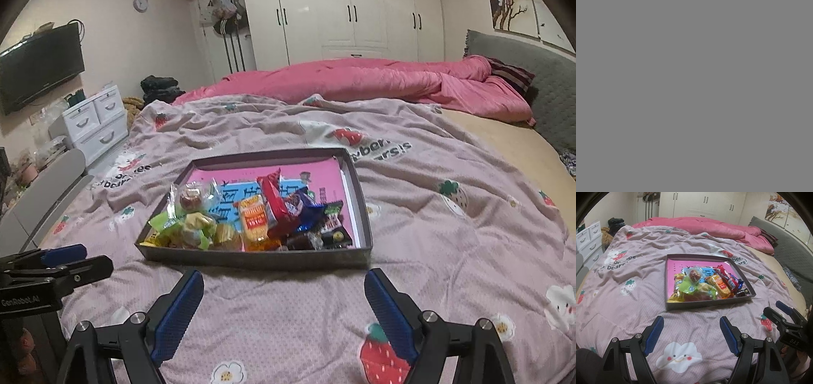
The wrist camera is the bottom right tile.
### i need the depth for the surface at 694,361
6.1 inches

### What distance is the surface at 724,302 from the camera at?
9.7 inches

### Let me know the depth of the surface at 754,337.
7.7 inches

